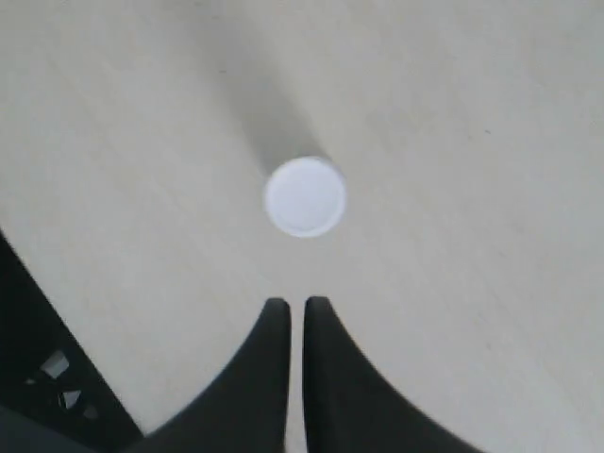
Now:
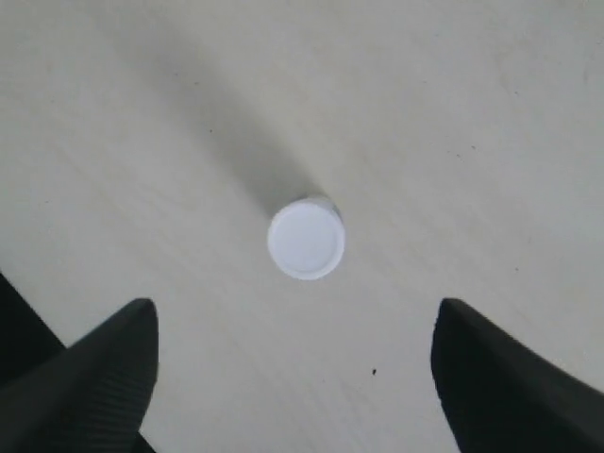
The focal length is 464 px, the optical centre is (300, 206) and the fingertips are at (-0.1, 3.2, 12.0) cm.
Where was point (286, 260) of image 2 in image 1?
[280, 214]
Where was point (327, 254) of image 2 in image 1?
[325, 215]
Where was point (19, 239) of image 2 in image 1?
out of view
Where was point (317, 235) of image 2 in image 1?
[320, 194]
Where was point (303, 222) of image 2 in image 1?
[308, 178]
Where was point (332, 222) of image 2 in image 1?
[338, 183]
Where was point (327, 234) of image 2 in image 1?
[330, 195]
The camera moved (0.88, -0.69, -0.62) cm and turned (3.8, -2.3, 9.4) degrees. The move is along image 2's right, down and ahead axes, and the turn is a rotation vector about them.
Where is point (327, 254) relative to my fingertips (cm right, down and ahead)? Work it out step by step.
Same point in image 1: (325, 215)
Lens distortion: small
With the camera's turn undone = (325, 215) rotated by (-3.8, 2.3, -9.4) degrees = (347, 240)
Disparity in x = 347 − 327 = 20 px
Pixels from centre = 347 − 300 = 47 px
Depth = (focal length × move right − pixels from centre × move ahead) ÷ disparity = (464 × 0.88 − 47 × (-0.62)) ÷ 20 = (408.32 − (-29.14)) ÷ 20 = 437.46 ÷ 20 = 21.9 cm
Right of the camera = (x − centre x) × depth ÷ focal length = (327 − 300) × 21.9 ÷ 464 = 1.3 cm
Down from the camera = (y − centre y) × depth ÷ focal length = (254 − 206) × 21.9 ÷ 464 = 2.3 cm
Offset = (right, down, depth) − fingertips = (1.3, 2.3, 21.9) − (-0.1, 3.2, 12.0) = (1.4, -0.9, 9.9) cm
Between the fingers? no
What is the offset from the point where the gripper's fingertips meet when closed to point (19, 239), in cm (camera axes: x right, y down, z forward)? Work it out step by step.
Same point in image 1: out of view, so can't triangulate
Estimated depth ≈ 30.5 cm
Right of the camera ≈ -18.3 cm
Down from the camera ≈ 2.1 cm
Offset = (right, down, depth) − fingertips = (-18.3, 2.1, 30.5) − (-0.1, 3.2, 12.0) = (-18.2, -1.1, 18.5) cm
Between the fingers? no
